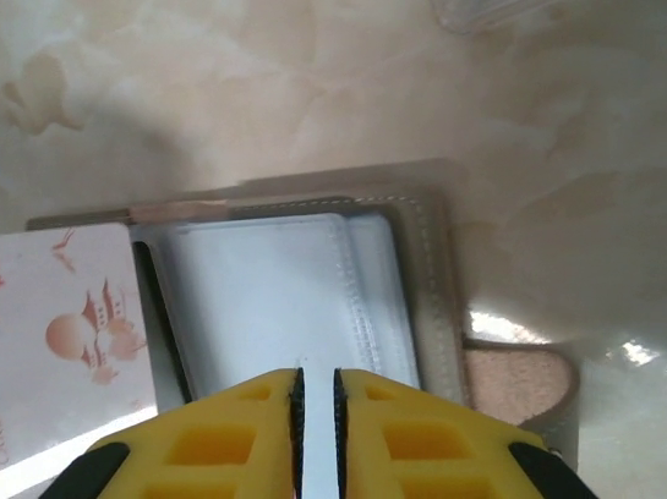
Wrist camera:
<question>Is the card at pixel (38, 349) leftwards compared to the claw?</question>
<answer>yes</answer>
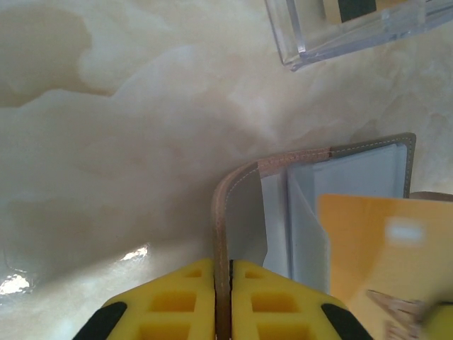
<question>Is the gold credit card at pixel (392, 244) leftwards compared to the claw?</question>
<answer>no</answer>
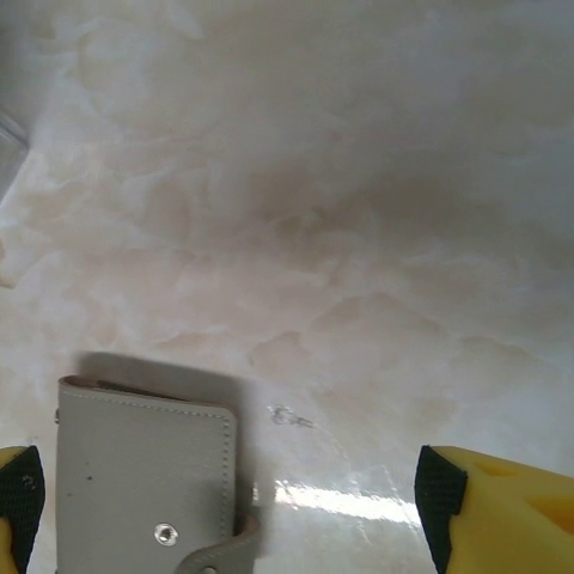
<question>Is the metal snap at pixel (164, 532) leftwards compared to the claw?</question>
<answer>yes</answer>
